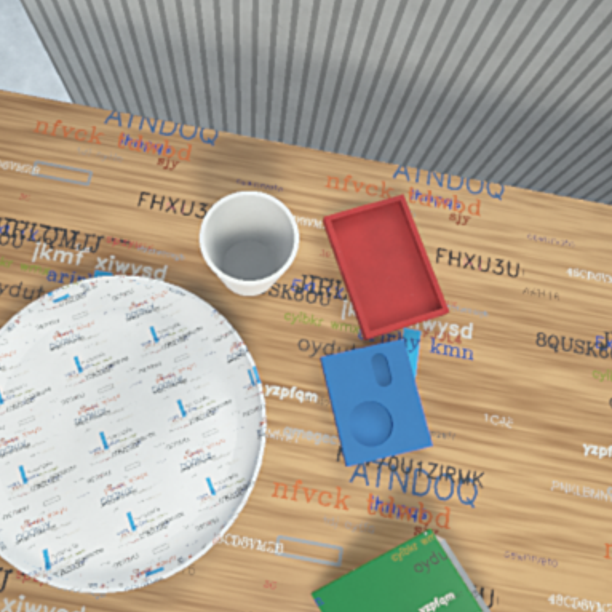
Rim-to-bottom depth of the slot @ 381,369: 0.5 cm
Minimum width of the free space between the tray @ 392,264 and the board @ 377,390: 0.7 cm
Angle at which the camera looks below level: 77°
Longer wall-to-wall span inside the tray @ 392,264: 10.9 cm
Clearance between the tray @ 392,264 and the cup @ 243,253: 5.0 cm
